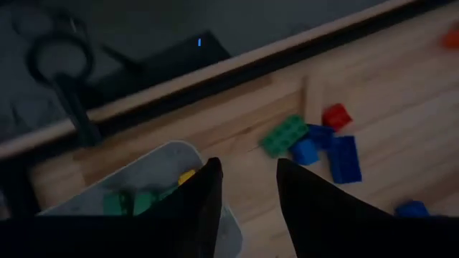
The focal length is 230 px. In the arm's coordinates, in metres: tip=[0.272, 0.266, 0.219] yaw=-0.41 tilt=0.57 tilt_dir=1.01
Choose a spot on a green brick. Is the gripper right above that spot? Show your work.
Green brick: at (284, 135)
Spot straight below the gripper: (224, 177)
Error right in the picture ≈ 0.080 m
Error up in the picture ≈ 0.055 m
Picture right, in the arm's axes = (cos(yaw), sin(yaw)) = (cos(-0.41), sin(-0.41)) = (0.917, -0.399)
Picture up, in the arm's axes = (-sin(yaw), cos(yaw)) = (0.399, 0.917)
Move = error right * picture right + error up * picture up = 0.080 * (0.917, -0.399) + 0.055 * (0.399, 0.917) = (0.095, 0.019) m
Goal = tip + move = (0.272, 0.266) + (0.095, 0.019) = (0.367, 0.285) m
Length of the move = sqrt(0.095^2 + 0.019^2) = 0.097 m
Lined up (within 0.02 m)? 0.097 >= 0.02, so no
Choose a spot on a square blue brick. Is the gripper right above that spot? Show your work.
Square blue brick: at (303, 150)
Spot straight below the gripper: (224, 177)
Error right in the picture ≈ 0.101 m
Error up in the picture ≈ 0.034 m
Picture right, in the arm's axes = (cos(yaw), sin(yaw)) = (cos(-0.41), sin(-0.41)) = (0.917, -0.399)
Picture up, in the arm's axes = (-sin(yaw), cos(yaw)) = (0.399, 0.917)
Move = error right * picture right + error up * picture up = 0.101 * (0.917, -0.399) + 0.034 * (0.399, 0.917) = (0.106, -0.009) m
Goal = tip + move = (0.272, 0.266) + (0.106, -0.009) = (0.378, 0.257) m
Length of the move = sqrt(0.106^2 + (-0.009)^2) = 0.106 m
Lined up (within 0.02 m)? 0.106 >= 0.02, so no
